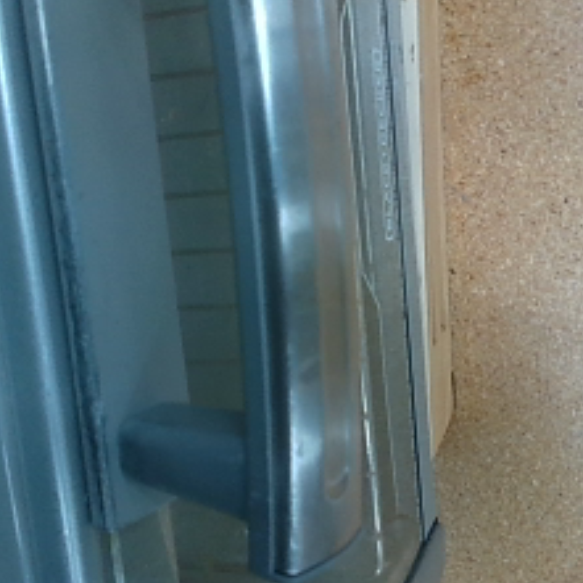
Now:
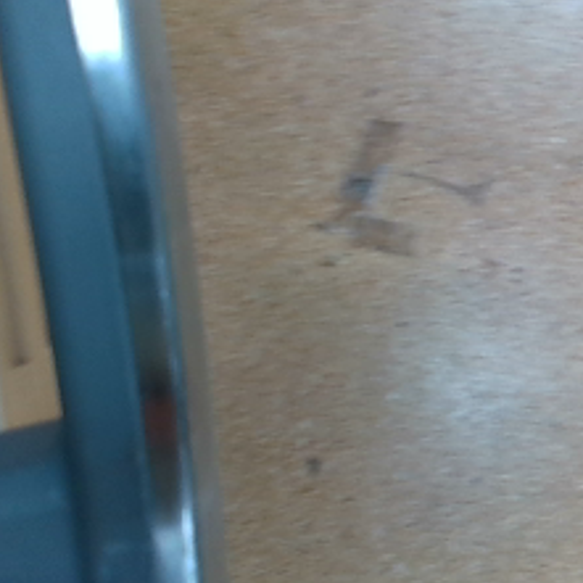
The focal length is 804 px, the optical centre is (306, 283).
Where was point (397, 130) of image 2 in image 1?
out of view
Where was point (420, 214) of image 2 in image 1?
out of view
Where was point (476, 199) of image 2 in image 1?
out of view
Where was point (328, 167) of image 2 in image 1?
out of view
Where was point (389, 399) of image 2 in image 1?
out of view
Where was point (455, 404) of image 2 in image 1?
out of view
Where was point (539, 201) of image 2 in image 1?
out of view
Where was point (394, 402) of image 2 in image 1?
out of view
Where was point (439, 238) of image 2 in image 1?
out of view
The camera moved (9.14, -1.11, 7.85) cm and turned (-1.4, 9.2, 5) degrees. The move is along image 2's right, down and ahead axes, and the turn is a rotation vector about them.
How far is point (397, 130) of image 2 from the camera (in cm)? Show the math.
Match in image 1: out of view, so can't triangulate
Depth ≈ 27.4 cm
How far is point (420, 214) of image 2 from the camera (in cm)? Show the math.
Match in image 1: out of view, so can't triangulate
Depth ≈ 27.8 cm
